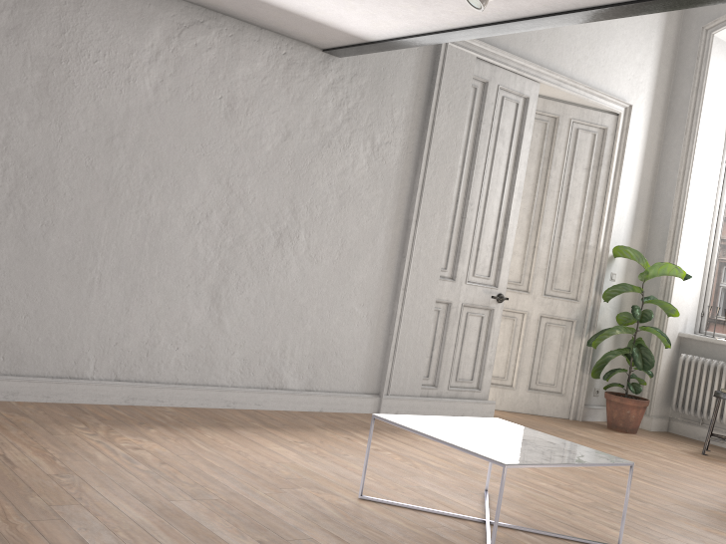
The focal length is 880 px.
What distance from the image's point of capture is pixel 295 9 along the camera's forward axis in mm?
5092

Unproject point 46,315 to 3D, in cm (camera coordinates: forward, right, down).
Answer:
(505, -179, 24)

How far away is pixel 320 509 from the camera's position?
382 cm

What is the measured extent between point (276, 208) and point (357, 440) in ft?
5.30

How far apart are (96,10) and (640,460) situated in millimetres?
4746

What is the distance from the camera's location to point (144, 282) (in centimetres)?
538

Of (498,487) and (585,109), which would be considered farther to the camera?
(585,109)

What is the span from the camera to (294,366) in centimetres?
611

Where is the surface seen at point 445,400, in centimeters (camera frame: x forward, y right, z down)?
(698, 65, 101)

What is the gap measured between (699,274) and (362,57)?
418 centimetres

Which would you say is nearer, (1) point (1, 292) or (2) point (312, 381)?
(1) point (1, 292)

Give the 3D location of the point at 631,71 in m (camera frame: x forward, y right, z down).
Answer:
(8.00, 2.46, -1.84)

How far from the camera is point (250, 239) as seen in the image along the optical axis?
5794mm

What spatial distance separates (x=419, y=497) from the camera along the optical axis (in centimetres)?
430

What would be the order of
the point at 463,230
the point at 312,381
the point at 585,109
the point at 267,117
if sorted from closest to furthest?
the point at 267,117
the point at 312,381
the point at 463,230
the point at 585,109

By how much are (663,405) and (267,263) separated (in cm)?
435

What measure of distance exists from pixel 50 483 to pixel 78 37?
2.61 meters

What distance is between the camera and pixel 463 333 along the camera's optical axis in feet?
23.3

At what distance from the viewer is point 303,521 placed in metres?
3.61

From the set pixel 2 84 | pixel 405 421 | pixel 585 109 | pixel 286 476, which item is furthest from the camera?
pixel 585 109

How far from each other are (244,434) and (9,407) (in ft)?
4.16

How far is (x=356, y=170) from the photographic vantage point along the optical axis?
6.24 meters

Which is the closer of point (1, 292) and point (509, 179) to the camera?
point (1, 292)
